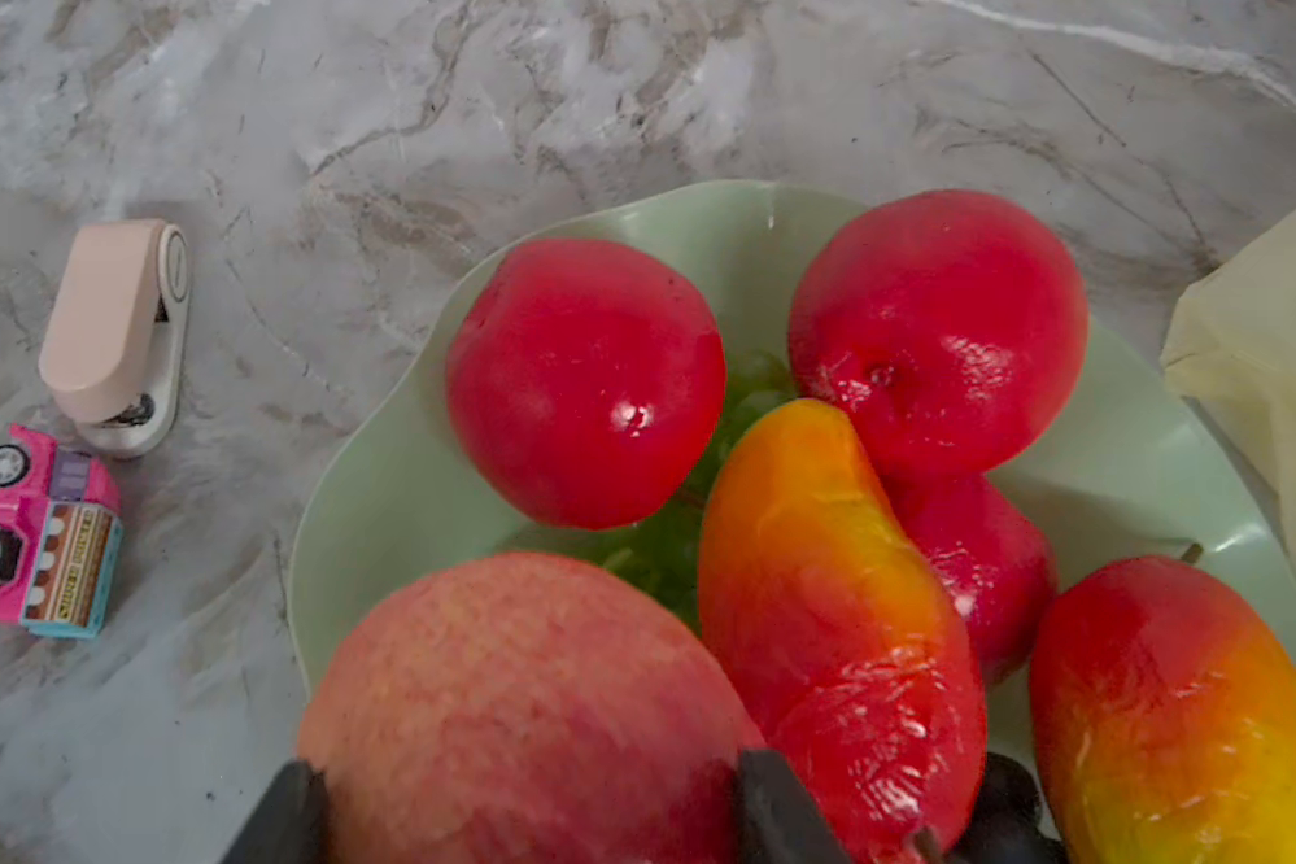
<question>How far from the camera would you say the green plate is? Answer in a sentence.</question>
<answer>From where the picture was taken, the green plate is about 21.5 centimetres away.</answer>
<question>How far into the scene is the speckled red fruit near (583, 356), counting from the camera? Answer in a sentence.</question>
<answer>Relative to the camera, the speckled red fruit near (583, 356) sits at a depth of 17.1 centimetres.</answer>
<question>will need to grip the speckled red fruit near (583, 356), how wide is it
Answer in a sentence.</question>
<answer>The span of the speckled red fruit near (583, 356) from edge to edge is 5.5 centimetres.</answer>
